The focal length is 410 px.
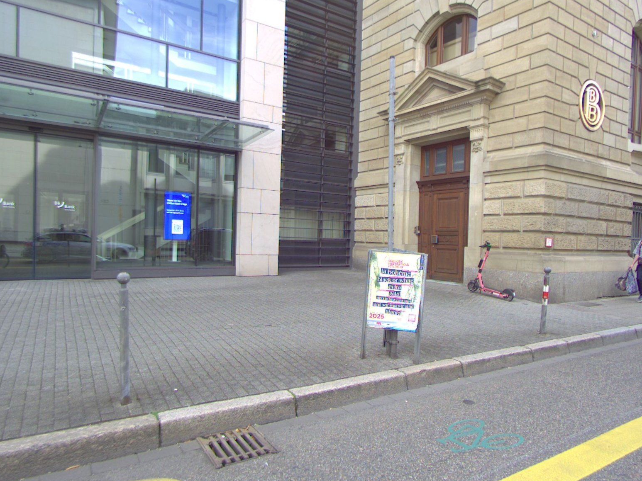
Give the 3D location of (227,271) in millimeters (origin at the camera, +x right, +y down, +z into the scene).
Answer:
(-2615, 836, 11204)

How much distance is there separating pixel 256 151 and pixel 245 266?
10.2 feet

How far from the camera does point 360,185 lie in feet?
46.1

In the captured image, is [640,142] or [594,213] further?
[640,142]

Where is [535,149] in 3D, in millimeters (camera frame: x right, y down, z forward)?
(4889, -2003, 9665)

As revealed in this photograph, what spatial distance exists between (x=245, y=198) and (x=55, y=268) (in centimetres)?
486

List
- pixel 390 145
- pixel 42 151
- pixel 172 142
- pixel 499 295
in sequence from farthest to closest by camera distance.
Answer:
1. pixel 42 151
2. pixel 172 142
3. pixel 499 295
4. pixel 390 145

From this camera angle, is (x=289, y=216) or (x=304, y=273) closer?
(x=304, y=273)

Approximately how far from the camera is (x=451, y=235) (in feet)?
39.3

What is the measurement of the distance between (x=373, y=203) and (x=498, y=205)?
419 centimetres

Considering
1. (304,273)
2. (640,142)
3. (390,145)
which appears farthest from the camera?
(640,142)

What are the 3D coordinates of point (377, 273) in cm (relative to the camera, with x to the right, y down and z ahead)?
(65, 37, 480)

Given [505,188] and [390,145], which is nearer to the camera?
[390,145]

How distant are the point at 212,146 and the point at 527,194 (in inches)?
312

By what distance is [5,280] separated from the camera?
816 centimetres

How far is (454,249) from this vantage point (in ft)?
39.1

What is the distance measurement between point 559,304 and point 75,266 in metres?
10.9

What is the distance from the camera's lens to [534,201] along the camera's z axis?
380 inches

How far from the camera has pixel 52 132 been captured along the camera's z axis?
29.5ft

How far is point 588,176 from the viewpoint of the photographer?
10863 mm

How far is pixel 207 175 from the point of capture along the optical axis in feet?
102

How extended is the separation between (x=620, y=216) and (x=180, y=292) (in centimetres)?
1185

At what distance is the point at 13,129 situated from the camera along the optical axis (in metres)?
8.61
